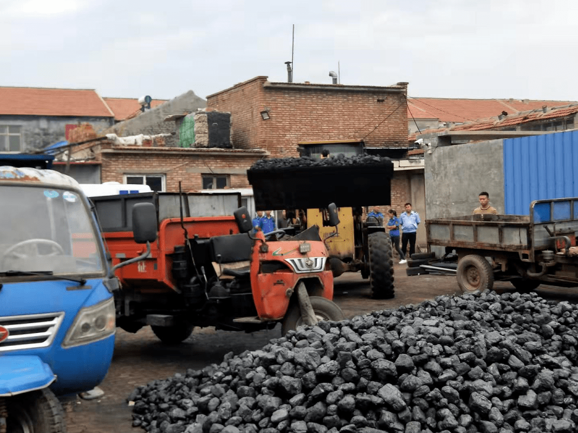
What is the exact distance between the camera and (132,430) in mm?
6103

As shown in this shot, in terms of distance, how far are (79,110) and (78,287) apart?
133ft

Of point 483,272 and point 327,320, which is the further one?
point 483,272

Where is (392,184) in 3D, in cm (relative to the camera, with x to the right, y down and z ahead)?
(367, -112, 2443)

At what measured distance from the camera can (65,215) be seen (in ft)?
17.9

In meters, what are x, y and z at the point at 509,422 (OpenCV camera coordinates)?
(1.64, 1.53, 5.13)

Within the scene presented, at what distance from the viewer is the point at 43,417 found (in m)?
4.40

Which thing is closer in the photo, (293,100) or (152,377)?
(152,377)

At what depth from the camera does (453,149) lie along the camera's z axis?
715 inches

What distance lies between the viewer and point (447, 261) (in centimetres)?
1412

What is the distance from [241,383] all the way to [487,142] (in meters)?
12.9

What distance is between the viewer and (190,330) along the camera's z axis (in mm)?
9892

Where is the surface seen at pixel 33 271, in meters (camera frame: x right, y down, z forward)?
(-1.84, 0.40, 4.99)

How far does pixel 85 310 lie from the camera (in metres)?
5.01

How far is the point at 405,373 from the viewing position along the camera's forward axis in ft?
17.8

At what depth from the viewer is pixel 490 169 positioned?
56.3 ft

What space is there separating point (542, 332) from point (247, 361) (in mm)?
2837

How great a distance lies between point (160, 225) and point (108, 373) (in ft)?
6.16

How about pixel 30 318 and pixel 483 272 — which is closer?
pixel 30 318

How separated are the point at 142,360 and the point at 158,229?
1826 mm

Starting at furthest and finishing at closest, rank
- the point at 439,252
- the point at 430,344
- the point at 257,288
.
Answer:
the point at 439,252
the point at 257,288
the point at 430,344

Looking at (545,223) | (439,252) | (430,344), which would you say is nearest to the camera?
(430,344)

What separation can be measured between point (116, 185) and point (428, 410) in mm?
11160
